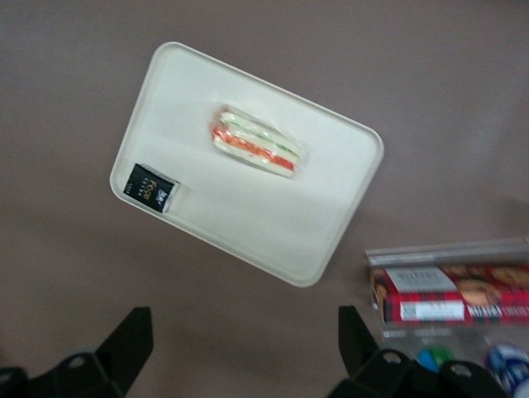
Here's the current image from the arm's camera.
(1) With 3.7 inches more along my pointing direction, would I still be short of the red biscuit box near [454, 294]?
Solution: Yes
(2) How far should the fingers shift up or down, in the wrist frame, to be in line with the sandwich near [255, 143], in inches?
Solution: Up: 3.6 inches
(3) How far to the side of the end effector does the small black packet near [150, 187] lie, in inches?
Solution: Left: 6.9 inches
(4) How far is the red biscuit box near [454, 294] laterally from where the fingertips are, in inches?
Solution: Right: 9.3 inches
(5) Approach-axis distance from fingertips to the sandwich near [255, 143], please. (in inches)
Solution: 11.7 inches
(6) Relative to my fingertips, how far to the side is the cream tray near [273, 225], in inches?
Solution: Right: 0.6 inches
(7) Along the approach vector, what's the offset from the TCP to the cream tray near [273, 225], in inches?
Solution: 14.0 inches
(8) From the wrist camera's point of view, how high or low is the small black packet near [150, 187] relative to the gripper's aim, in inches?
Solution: Up: 1.1 inches
